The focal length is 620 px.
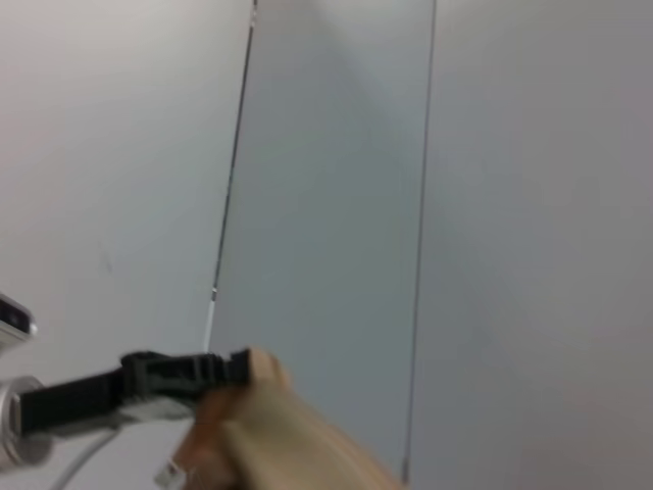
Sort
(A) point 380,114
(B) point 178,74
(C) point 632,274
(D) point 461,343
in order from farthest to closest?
(B) point 178,74 > (A) point 380,114 > (D) point 461,343 > (C) point 632,274

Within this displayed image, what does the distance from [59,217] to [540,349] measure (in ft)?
2.077

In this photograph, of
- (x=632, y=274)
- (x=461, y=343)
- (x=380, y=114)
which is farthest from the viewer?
(x=380, y=114)

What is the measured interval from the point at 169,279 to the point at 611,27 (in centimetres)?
66.9

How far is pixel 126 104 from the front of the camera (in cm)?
92.0

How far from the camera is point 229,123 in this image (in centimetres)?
104.0

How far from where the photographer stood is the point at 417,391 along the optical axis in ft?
2.113

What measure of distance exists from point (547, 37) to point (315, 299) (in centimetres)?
40.5

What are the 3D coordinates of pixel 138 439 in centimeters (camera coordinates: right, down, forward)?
(-27.5, 27.3, 88.0)

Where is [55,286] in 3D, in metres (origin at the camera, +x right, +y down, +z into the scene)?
(-0.367, 0.053, 0.824)

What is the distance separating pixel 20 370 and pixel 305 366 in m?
0.358

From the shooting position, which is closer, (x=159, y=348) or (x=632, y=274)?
(x=632, y=274)

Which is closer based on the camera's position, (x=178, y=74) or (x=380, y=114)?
(x=380, y=114)

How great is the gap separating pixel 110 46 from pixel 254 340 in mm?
478

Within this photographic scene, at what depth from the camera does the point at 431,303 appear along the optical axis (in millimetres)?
659

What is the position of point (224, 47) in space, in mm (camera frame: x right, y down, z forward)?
(-183, -337, 1051)

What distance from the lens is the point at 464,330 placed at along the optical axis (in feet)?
2.034

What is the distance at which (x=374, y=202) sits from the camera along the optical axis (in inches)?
29.96

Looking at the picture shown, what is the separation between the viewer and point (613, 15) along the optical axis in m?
0.580

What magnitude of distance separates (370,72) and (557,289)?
1.343ft

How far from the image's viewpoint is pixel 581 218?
1.830 feet

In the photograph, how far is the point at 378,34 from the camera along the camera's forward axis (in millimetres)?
834

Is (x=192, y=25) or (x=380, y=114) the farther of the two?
(x=192, y=25)
